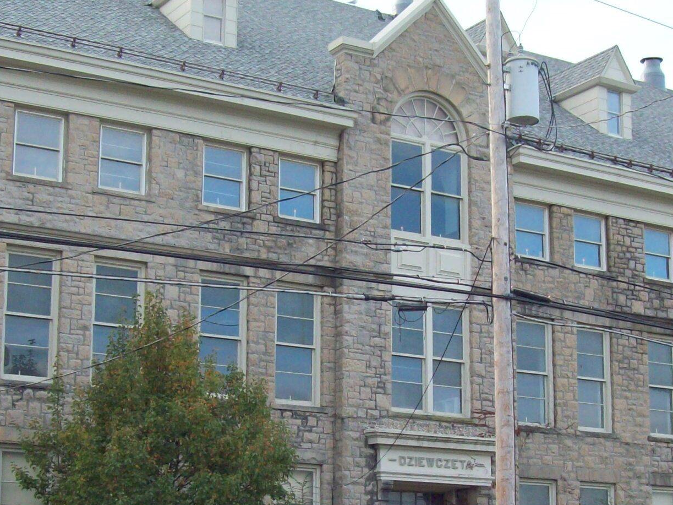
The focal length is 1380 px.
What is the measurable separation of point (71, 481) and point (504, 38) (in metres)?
18.5

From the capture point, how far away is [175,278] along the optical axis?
1061 inches

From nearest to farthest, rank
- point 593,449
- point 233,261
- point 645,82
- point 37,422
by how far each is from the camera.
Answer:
point 233,261, point 37,422, point 593,449, point 645,82

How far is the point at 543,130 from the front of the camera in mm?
33646

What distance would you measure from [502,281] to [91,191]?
10.3 meters

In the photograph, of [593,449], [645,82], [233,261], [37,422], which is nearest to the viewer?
[233,261]

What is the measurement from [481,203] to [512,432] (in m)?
12.5

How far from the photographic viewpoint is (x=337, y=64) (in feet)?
96.6

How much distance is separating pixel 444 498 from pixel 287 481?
4.68 m

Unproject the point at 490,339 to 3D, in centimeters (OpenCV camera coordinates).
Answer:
(336, 189, 2988)

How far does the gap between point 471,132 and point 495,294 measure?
1219 cm

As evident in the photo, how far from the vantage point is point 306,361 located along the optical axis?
92.5ft

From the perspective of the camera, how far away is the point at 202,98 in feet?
90.3

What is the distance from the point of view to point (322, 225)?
28.6 meters

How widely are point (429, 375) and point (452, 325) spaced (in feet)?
4.54

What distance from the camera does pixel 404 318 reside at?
96.5ft

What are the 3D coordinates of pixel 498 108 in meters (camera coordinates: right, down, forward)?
(2.28, -2.01, 19.46)

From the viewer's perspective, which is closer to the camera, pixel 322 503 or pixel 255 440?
pixel 255 440

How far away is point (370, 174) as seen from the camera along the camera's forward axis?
2906 centimetres

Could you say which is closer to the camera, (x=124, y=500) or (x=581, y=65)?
(x=124, y=500)

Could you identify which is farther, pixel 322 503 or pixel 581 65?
pixel 581 65

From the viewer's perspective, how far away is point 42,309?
25.8m

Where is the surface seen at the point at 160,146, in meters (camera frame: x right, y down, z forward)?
(-3.42, -2.05, 27.26)
